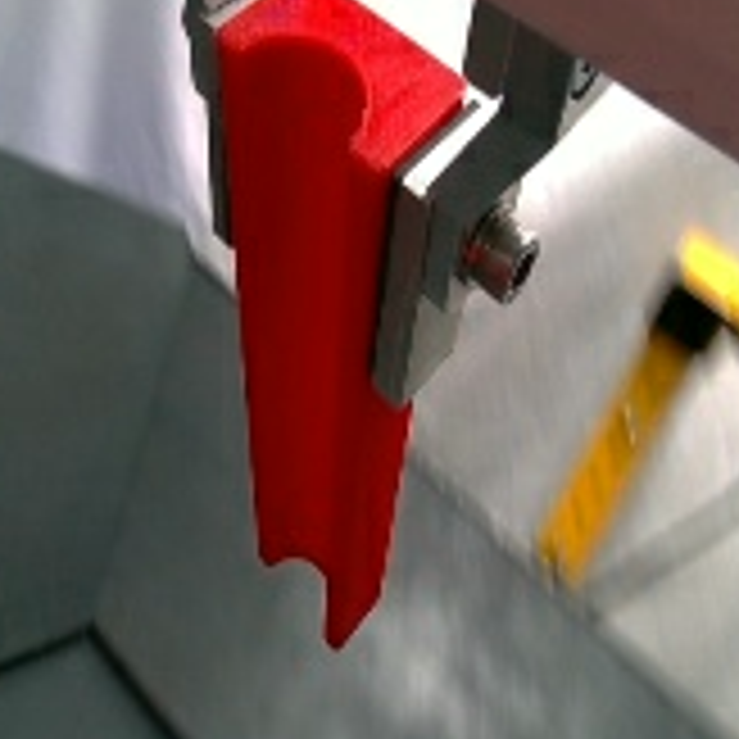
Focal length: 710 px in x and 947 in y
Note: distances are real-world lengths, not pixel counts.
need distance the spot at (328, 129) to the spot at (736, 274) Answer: Roughly 411mm
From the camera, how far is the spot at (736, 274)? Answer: Roughly 466mm
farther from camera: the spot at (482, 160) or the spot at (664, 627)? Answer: The spot at (664, 627)
